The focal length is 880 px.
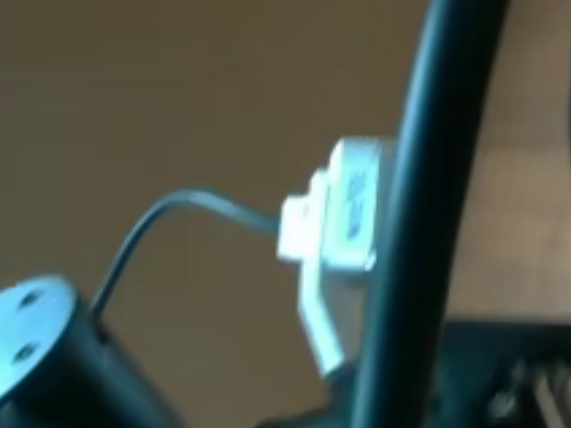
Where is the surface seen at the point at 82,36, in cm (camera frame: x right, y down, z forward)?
(-19.7, -17.4, 89.1)

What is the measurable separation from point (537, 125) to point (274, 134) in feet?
0.915

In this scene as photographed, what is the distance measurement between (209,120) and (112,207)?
13.5 cm

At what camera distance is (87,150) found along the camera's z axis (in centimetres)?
90.6

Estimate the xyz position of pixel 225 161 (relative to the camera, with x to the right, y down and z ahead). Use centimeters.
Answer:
(-6.0, -5.5, 94.3)

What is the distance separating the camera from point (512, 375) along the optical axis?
20.0 centimetres

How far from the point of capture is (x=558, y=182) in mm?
780

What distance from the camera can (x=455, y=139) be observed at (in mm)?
68

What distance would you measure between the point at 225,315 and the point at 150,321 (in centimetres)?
8.1

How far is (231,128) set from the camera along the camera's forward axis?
941 millimetres

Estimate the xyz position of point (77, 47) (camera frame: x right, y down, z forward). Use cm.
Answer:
(-20.2, -16.3, 89.1)

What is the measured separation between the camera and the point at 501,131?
0.893m

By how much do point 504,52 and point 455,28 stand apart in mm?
908

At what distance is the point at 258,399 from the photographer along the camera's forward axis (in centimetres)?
97.7

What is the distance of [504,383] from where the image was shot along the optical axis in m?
0.200

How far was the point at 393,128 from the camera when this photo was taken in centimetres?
99.0
